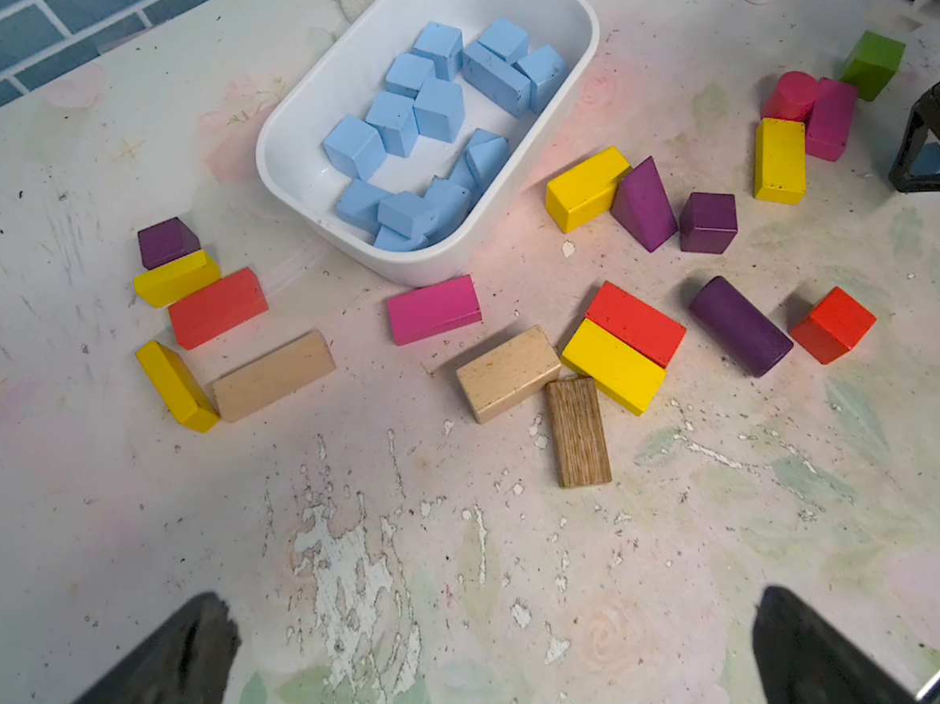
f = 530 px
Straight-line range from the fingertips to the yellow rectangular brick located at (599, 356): 25 cm.
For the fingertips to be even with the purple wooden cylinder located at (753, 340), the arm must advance 21 cm.
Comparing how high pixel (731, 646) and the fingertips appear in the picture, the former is lower.
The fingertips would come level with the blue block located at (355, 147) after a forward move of 33 cm.
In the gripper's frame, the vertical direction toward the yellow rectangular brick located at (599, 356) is down.
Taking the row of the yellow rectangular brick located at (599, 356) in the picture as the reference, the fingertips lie below it.
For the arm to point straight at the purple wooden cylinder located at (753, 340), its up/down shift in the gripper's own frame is 8 cm down.
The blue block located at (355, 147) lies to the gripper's left.
